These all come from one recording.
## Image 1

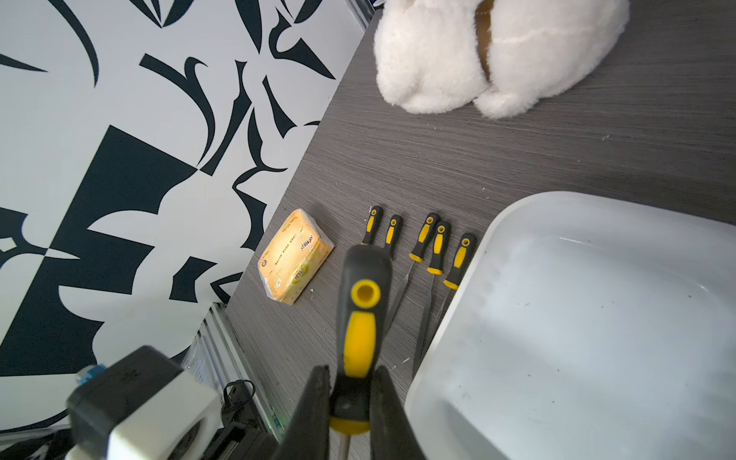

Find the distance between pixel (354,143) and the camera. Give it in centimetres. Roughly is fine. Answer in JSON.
{"estimate_cm": 48}
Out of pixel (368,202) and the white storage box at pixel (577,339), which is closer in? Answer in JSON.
{"estimate": "white storage box at pixel (577,339)"}
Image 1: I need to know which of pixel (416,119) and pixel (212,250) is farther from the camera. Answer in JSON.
{"estimate": "pixel (212,250)"}
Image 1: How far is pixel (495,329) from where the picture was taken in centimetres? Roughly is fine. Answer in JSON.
{"estimate_cm": 25}
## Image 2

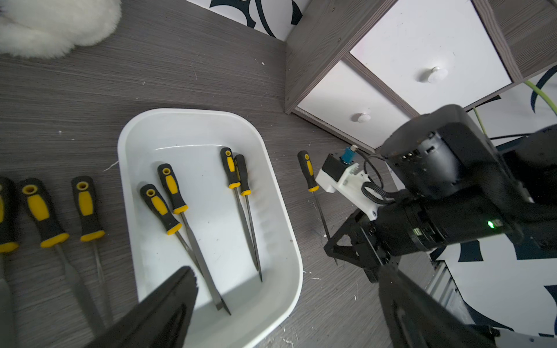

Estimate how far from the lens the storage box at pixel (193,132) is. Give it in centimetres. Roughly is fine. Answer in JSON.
{"estimate_cm": 27}
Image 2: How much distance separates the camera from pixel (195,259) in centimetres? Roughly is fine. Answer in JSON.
{"estimate_cm": 23}
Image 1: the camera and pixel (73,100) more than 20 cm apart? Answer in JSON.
{"estimate": true}
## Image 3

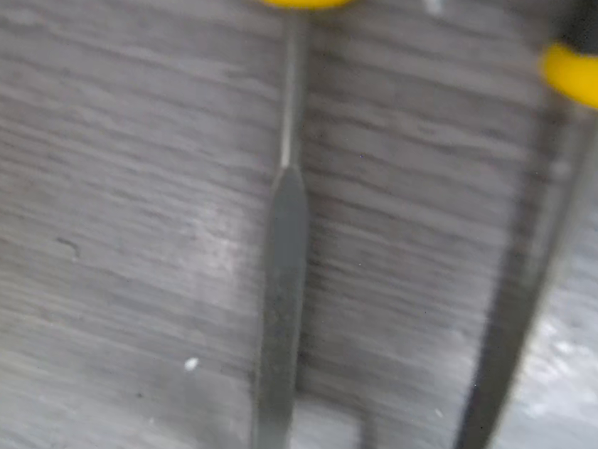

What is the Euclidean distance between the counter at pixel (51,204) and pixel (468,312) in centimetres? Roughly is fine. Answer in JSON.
{"estimate_cm": 7}
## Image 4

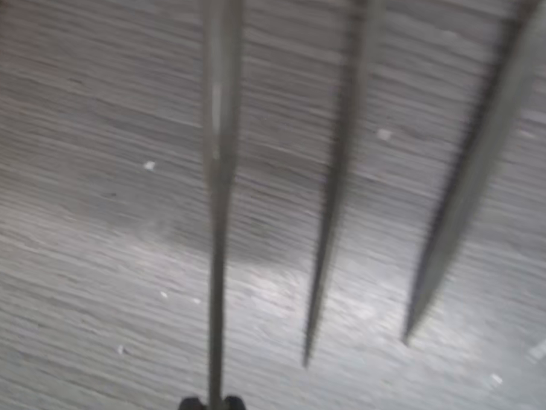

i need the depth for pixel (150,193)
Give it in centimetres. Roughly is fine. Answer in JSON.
{"estimate_cm": 12}
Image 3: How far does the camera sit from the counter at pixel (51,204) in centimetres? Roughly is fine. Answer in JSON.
{"estimate_cm": 8}
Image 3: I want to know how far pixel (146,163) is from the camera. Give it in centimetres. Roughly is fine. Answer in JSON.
{"estimate_cm": 8}
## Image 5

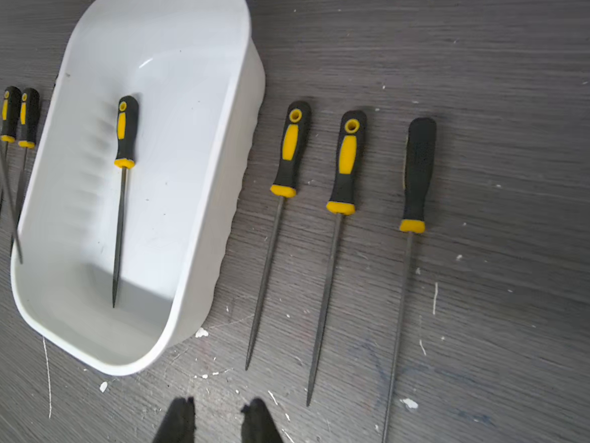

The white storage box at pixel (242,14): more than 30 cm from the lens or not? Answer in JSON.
{"estimate": false}
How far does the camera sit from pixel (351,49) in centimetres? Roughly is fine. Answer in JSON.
{"estimate_cm": 25}
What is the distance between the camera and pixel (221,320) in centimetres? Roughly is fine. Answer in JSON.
{"estimate_cm": 24}
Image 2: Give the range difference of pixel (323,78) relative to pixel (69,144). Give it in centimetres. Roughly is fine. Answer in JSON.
{"estimate_cm": 16}
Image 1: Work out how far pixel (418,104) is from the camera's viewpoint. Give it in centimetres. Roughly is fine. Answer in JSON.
{"estimate_cm": 35}
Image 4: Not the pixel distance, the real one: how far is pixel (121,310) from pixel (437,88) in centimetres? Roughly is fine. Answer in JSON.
{"estimate_cm": 11}
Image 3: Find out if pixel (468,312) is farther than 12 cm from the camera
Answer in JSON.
{"estimate": false}
